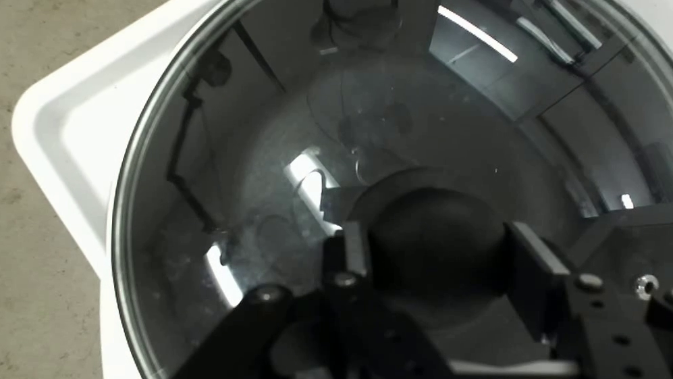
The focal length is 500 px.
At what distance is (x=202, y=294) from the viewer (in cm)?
20.9

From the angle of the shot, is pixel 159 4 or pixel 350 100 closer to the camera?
pixel 350 100

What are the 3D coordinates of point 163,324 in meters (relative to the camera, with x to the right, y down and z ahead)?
(-0.071, 0.055, 0.201)

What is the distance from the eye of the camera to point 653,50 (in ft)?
0.649

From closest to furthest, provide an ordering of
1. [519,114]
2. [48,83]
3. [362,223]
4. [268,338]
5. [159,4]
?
1. [268,338]
2. [362,223]
3. [519,114]
4. [48,83]
5. [159,4]

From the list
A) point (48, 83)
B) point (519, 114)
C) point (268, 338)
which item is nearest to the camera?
point (268, 338)

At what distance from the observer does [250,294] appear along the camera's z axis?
0.116 m

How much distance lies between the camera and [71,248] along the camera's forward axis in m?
1.013

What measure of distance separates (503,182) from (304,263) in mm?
91

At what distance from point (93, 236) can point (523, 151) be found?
0.241m

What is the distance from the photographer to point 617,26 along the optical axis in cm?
20.1

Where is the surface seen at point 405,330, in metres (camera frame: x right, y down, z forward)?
(0.014, 0.028, 0.098)

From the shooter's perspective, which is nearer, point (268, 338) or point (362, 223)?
point (268, 338)

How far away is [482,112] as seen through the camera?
21.2cm

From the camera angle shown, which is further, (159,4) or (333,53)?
(159,4)

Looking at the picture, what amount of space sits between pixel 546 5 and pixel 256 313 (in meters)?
0.177

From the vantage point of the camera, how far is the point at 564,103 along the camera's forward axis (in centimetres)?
20.9

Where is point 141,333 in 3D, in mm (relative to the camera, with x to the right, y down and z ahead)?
(-77, 57, 196)

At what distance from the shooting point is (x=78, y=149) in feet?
1.022

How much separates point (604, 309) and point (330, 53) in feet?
0.496

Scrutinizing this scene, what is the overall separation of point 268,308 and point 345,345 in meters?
0.020

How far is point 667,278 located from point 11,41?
1.178 m

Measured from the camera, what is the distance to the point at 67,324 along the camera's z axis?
3.336ft
